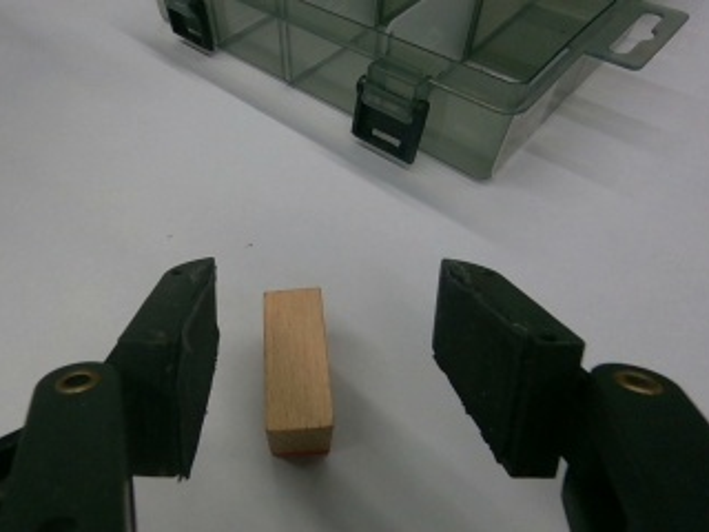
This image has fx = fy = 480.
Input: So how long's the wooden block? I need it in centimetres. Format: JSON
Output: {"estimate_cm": 3.9}
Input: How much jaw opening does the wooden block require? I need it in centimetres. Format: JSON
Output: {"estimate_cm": 1.4}
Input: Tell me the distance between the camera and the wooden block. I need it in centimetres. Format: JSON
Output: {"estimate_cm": 10.5}
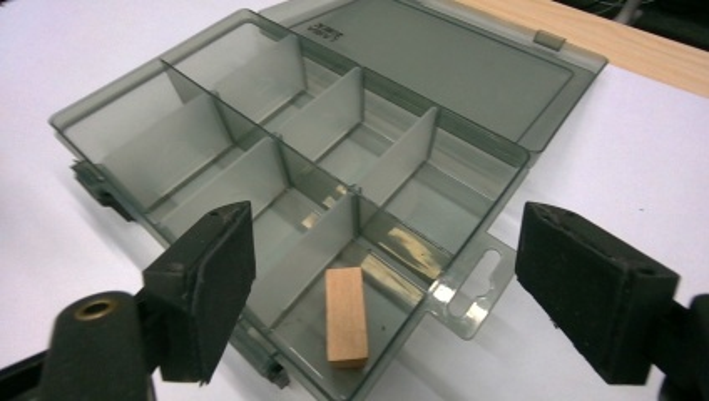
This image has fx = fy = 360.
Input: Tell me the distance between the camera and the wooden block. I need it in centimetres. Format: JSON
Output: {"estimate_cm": 13.1}
